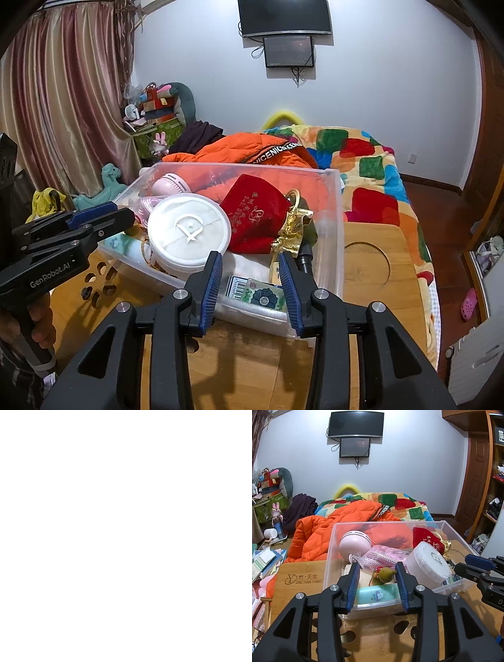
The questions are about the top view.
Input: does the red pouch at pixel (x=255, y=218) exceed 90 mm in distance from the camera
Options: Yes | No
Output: Yes
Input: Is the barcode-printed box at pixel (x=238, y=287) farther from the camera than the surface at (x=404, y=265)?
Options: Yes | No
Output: No
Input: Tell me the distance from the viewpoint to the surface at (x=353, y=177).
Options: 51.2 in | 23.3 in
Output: 23.3 in
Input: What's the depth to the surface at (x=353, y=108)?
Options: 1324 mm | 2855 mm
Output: 1324 mm
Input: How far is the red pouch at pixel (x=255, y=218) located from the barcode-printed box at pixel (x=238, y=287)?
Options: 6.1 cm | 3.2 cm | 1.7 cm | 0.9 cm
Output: 6.1 cm
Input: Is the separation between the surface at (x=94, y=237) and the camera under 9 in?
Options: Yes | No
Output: Yes
